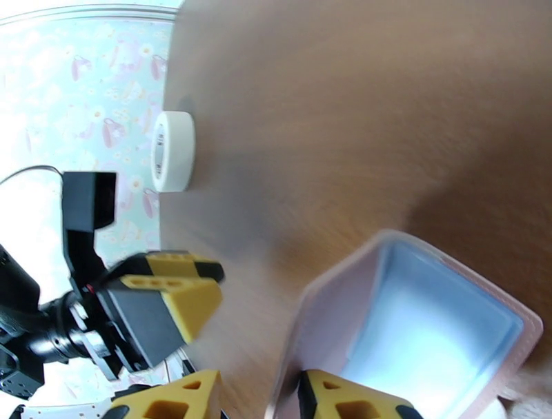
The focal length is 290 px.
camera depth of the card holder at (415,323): 0.119 meters
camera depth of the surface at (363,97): 0.135 meters
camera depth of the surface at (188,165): 0.356 meters
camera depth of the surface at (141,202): 0.590 meters
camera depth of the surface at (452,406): 0.097 meters
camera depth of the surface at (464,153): 0.095 meters
